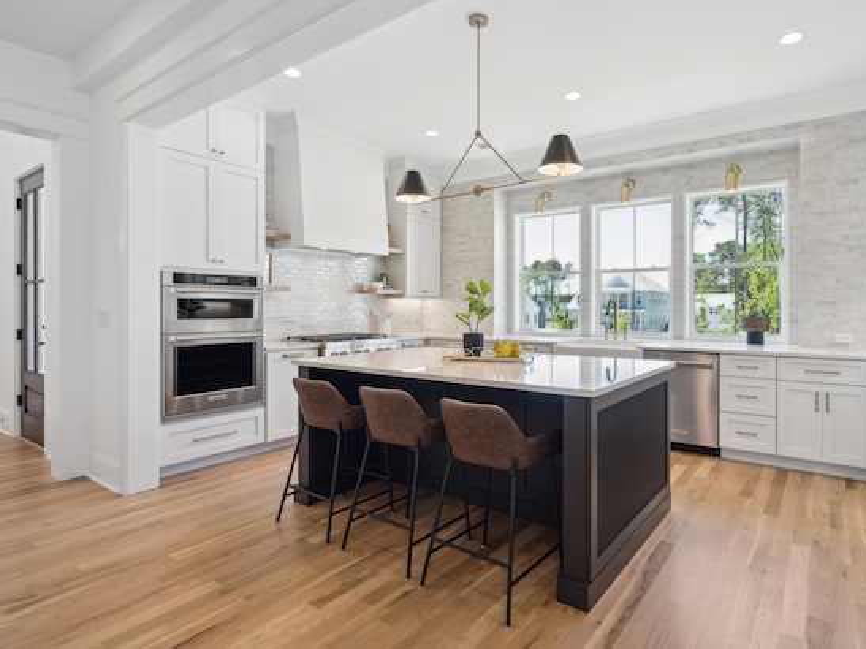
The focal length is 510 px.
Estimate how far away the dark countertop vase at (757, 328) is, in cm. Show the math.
Edge pixels: (755, 314), (755, 346)
Real size ≈ 28.9 cm
Size in the image = 346 − 314 = 32 px
Distance = focal length × real size / size in the image = 510 × 28.9 / 32 = 460.6 cm
